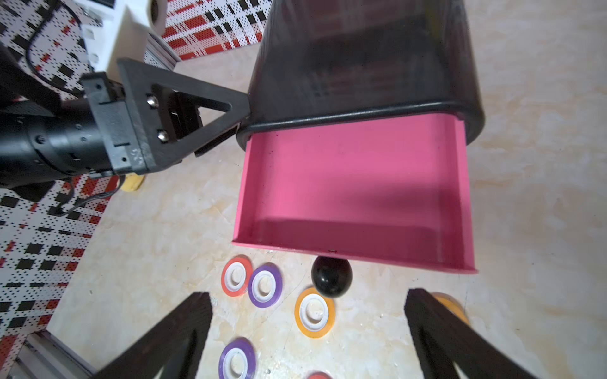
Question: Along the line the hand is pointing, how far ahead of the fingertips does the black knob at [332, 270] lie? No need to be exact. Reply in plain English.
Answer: 5 cm more.

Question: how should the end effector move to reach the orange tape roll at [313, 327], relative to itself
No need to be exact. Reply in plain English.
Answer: The fingertips need to go 1 cm right, 19 cm down and 11 cm forward.

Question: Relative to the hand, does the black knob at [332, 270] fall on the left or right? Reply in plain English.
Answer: The answer is right.

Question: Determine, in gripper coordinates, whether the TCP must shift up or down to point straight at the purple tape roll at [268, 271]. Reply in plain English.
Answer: In the end effector's frame, the vertical direction toward the purple tape roll at [268, 271] is down.

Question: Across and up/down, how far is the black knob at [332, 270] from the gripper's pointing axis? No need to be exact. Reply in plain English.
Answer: The in-plane displacement from the gripper axis to the black knob at [332, 270] amounts to 2 cm right and 3 cm down.

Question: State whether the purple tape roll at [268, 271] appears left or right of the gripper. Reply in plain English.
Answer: From what I can see, left.

